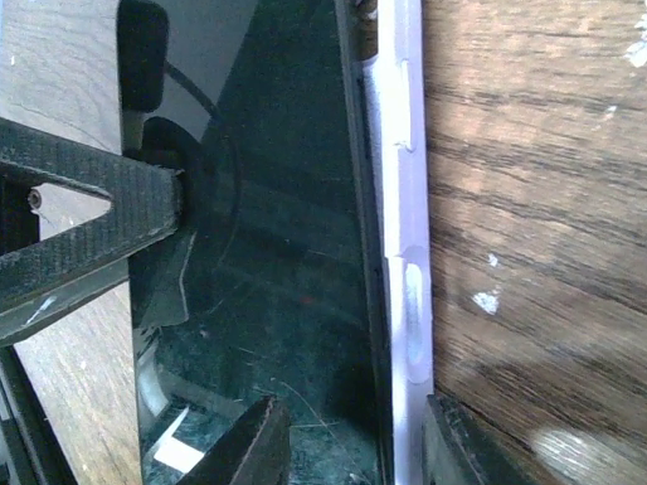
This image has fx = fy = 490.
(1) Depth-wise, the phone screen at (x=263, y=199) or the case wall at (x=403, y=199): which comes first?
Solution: the case wall
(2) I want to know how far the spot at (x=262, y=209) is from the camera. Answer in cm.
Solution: roughly 11.9 cm
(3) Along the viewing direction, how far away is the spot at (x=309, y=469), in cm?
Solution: roughly 11.0 cm
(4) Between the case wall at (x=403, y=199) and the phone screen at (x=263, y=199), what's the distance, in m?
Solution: roughly 0.037 m
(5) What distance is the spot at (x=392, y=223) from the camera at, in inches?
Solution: roughly 3.9 in
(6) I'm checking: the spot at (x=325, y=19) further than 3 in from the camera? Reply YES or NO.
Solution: YES
